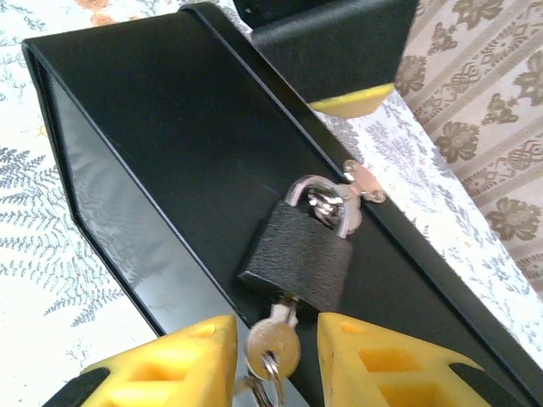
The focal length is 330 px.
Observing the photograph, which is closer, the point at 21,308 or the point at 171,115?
the point at 171,115

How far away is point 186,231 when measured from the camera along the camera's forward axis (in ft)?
0.341

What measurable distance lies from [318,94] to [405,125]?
43.6 cm

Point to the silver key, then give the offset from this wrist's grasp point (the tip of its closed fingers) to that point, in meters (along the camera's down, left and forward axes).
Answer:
[273,343], offset (0.004, 0.001, -0.001)

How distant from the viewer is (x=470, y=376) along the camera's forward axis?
2.32 inches

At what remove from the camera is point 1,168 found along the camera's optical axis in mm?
253

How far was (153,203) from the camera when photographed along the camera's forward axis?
0.343 feet

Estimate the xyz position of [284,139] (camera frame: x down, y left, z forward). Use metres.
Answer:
(-0.026, -0.004, 0.137)

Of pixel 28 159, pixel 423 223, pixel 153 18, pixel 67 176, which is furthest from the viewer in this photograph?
pixel 423 223

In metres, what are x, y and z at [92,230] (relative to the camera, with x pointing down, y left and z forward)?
(0.019, 0.130, 0.235)

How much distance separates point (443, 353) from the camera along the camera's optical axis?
0.220ft

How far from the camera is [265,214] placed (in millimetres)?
117

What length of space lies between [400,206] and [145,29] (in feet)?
1.210

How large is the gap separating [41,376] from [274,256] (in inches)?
7.96

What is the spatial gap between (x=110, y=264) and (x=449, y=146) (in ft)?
1.691

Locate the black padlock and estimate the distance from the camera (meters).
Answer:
(299, 259), 0.105 meters

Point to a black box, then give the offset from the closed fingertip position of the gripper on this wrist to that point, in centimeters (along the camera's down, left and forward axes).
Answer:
(170, 127), offset (-6.3, 3.8, 2.5)

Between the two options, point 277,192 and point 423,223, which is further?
point 423,223

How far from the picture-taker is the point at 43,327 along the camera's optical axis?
0.218 metres

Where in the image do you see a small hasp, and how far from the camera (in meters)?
(361, 182), 0.138 meters

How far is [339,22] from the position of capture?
0.115 meters
